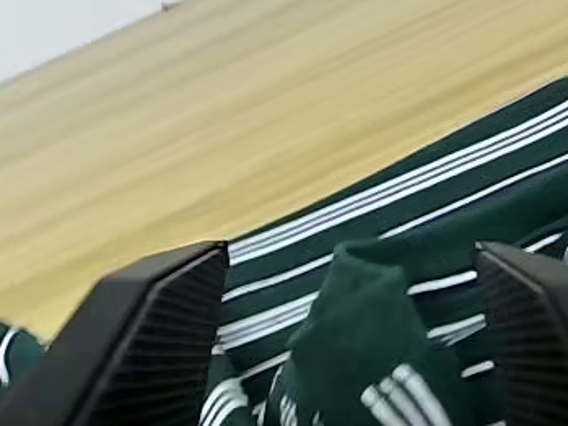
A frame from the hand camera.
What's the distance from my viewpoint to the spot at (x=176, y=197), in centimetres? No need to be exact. ~29cm
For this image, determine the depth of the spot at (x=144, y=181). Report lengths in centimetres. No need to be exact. ~32cm
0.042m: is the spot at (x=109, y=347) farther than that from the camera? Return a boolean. true
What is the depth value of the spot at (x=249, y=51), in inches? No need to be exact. ~17in
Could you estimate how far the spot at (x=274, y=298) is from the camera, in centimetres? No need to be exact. ~19cm
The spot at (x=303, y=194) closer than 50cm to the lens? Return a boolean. true
